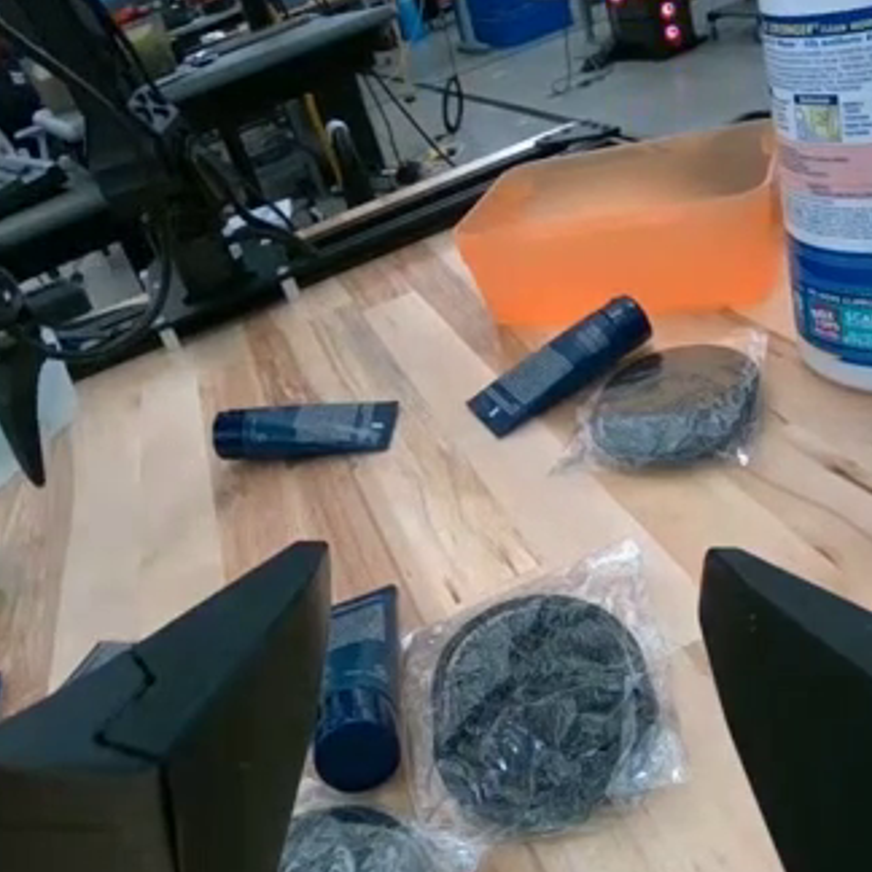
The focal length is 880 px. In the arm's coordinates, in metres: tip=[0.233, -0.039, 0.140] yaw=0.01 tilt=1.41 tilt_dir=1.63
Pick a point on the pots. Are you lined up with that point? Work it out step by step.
Pots: pixel (542, 684)
Where the gripper would land, going straight down: below the image
Gap right in the image ≈ -0.020 m
Gap up in the image ≈ 0.127 m
Image right, in the arm's axes = (cos(yaw), sin(yaw)) = (cos(0.01), sin(0.01)) = (1.000, 0.010)
Image up, in the arm's axes = (-sin(yaw), cos(yaw)) = (-0.010, 1.000)
Move = gap right × image right + gap up × image up = -0.020 × (1.000, 0.010) + 0.127 × (-0.010, 1.000) = (-0.021, 0.127) m
New position = tip + move = (0.233, -0.039) + (-0.021, 0.127) = (0.212, 0.088) m
Distance to move = √((-0.021)² + 0.127²) = 0.129 m
Lined up (within 0.02 m)? 0.129 ≥ 0.02, so no
